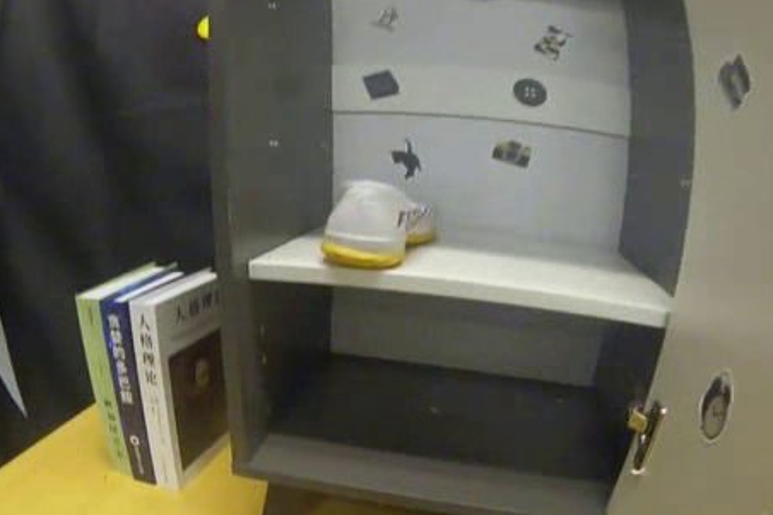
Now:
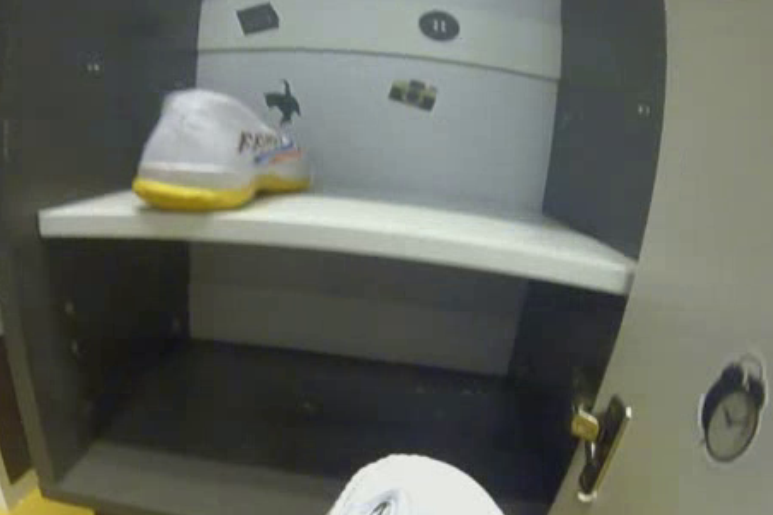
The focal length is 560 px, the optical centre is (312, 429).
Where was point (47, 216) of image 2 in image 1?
[254, 264]
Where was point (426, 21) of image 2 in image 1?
[519, 88]
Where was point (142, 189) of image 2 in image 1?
[328, 249]
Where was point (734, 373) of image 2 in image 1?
[718, 383]
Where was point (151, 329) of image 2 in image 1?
[309, 346]
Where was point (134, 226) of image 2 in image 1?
[320, 275]
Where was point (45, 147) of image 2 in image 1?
[244, 207]
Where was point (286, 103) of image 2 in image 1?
[409, 160]
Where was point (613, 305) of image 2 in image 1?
[656, 336]
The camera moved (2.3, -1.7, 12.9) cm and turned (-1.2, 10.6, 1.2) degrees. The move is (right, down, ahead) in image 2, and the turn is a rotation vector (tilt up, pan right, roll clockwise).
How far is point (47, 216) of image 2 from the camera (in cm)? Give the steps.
In image 1: (254, 264)
Lens distortion: too large to triangulate
Depth ≈ 26.6 cm
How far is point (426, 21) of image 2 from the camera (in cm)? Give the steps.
In image 1: (519, 88)
Lens distortion: too large to triangulate
Depth ≈ 37.1 cm
